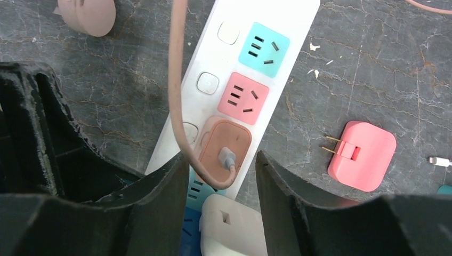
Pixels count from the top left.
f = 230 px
[request] If the image is split into two equal columns numbered 0 and 1 from the left, which holds the orange charger, column 1 or column 0?
a. column 1
b. column 0
[reply] a.
[request] If I draw an arrow from the gripper to the orange charger, does it point right or left?
a. left
b. right
[reply] b.
[request] Which of the orange charger or the power strip survives longer if the picture is cropped upward from its bottom?
a. the orange charger
b. the power strip
[reply] b.
[request] For a loop over y counting up from 0 in top-left-origin pixel coordinates, which is reached first, the orange charger or the power strip?
a. the power strip
b. the orange charger
[reply] a.
